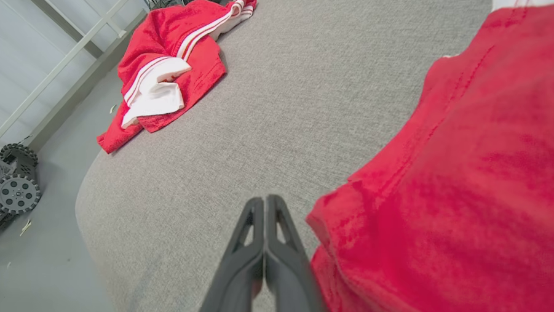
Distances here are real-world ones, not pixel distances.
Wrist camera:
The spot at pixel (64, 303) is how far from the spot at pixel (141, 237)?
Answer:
Around 82.9 centimetres.
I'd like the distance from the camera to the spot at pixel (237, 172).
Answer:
Around 21.6 centimetres.
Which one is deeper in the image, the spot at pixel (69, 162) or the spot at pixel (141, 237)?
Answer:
The spot at pixel (69, 162).
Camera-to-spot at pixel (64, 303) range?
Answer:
Around 80.9 centimetres.
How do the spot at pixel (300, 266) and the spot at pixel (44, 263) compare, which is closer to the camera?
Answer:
The spot at pixel (300, 266).
